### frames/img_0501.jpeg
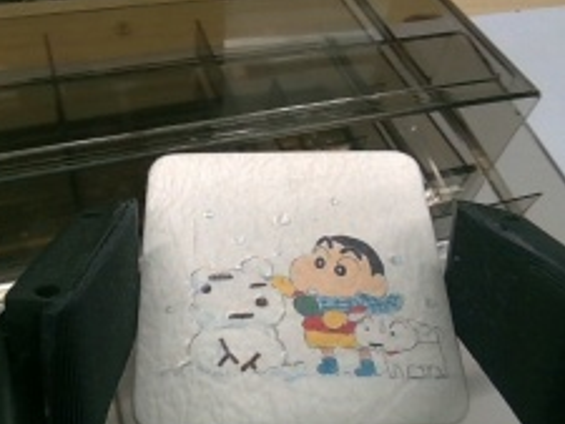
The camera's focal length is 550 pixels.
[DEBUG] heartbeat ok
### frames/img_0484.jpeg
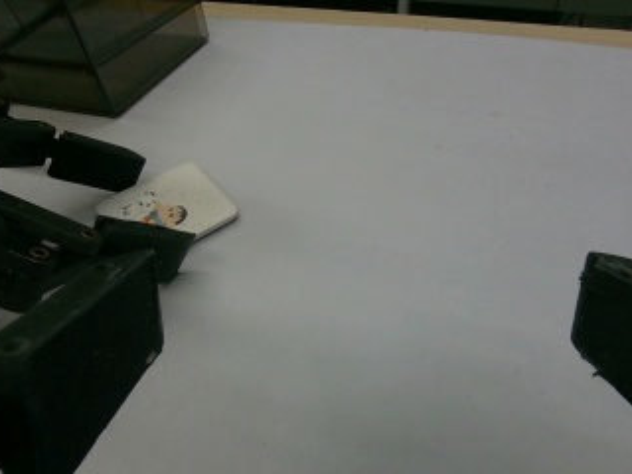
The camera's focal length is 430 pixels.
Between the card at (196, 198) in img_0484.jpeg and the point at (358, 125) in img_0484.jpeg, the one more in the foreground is the card at (196, 198) in img_0484.jpeg.
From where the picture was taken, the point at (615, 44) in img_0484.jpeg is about 14.6 in away.
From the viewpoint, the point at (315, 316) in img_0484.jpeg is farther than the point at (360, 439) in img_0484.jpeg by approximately 1.3 in.
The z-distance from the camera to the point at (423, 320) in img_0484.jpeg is 6.7 in.
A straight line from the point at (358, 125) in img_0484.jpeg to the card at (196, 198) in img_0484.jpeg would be 4.4 in long.
